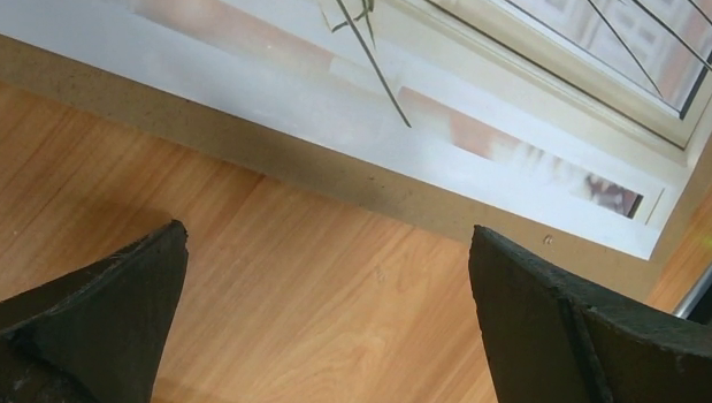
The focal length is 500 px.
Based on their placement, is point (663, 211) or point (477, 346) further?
point (663, 211)

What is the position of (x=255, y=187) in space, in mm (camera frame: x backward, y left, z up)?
(-158, 32, 5)

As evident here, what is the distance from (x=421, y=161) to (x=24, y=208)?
12.6cm

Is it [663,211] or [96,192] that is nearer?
[96,192]

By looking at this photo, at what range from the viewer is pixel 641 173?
0.776 ft

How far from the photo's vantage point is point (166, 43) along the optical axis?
130 mm

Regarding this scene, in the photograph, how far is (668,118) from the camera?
0.233 meters

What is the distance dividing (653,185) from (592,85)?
0.073 metres

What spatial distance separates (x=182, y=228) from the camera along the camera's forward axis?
14.4 cm

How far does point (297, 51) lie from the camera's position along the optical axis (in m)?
0.147

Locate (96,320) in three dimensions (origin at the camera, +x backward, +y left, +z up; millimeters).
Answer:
(-90, 48, -22)

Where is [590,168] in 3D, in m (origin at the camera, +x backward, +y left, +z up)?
(-0.221, -0.102, 0.015)

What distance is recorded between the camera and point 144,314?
0.113 m

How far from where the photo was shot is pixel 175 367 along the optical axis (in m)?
0.167

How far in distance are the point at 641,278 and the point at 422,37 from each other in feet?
0.612

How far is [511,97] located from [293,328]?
0.388 ft

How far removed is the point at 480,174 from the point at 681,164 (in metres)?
0.123

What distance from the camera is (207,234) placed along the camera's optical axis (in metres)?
0.156

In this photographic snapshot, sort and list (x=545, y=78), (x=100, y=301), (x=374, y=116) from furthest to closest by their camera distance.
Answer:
(x=545, y=78), (x=374, y=116), (x=100, y=301)

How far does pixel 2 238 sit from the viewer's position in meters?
0.130

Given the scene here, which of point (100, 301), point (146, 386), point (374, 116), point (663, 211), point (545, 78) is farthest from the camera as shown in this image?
point (663, 211)

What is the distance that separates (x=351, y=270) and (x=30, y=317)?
120 mm

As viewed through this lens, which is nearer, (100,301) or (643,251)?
(100,301)
